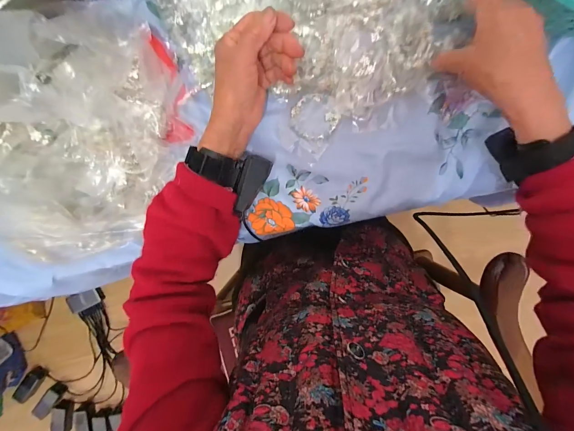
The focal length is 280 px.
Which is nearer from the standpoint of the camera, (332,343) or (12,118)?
(332,343)

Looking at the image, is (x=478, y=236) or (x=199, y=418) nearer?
(x=199, y=418)

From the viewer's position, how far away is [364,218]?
0.366 m

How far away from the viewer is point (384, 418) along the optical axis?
0.611 ft

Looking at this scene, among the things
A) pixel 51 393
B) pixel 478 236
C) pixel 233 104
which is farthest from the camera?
pixel 51 393

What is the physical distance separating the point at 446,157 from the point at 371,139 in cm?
9.9

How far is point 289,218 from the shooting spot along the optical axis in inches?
14.49

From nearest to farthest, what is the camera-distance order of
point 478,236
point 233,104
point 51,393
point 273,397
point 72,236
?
point 273,397, point 233,104, point 72,236, point 478,236, point 51,393

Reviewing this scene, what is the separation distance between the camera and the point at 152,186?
0.349m

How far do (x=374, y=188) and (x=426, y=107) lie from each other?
121mm

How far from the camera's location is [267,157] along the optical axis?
354 millimetres

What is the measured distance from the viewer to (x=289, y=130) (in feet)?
1.152

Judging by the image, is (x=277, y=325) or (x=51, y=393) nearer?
(x=277, y=325)

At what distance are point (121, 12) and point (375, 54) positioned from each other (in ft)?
0.981

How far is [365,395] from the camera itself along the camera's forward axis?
20.0 cm

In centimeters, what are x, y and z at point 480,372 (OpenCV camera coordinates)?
(15.1, 12.2, 21.6)

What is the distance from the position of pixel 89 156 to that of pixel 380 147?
1.096ft

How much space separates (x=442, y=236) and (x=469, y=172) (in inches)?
33.05

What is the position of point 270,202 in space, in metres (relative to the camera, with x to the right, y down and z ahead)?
(-0.022, -0.018, 0.364)

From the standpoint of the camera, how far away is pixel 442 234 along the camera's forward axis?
1083mm

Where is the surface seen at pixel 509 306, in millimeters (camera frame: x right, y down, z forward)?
(300, 123, 374)

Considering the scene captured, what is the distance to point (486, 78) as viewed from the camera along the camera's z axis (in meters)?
0.268

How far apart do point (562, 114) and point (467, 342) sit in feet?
0.733
